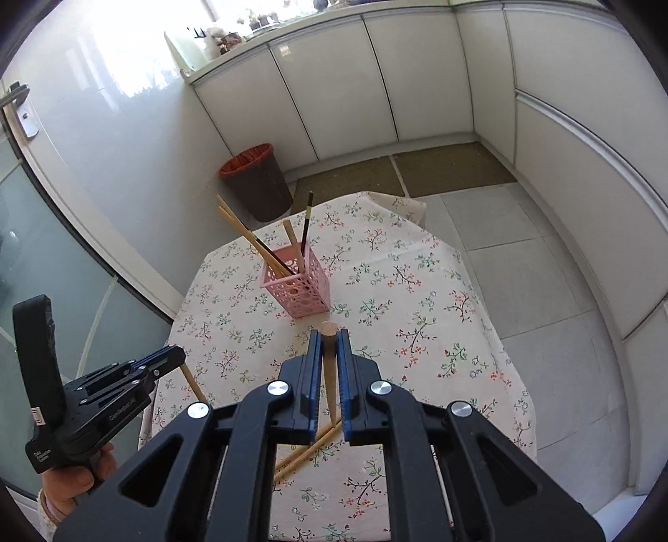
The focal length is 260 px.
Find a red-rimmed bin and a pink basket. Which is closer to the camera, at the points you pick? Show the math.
Red-rimmed bin: pixel (254, 176), depth ≈ 95.9 cm
Pink basket: pixel (302, 294), depth ≈ 38.8 cm
Comparison: 38.8 < 95.9
Answer: pink basket
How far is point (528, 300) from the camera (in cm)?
54.3
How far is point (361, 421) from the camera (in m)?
0.067
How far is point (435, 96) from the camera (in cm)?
87.5
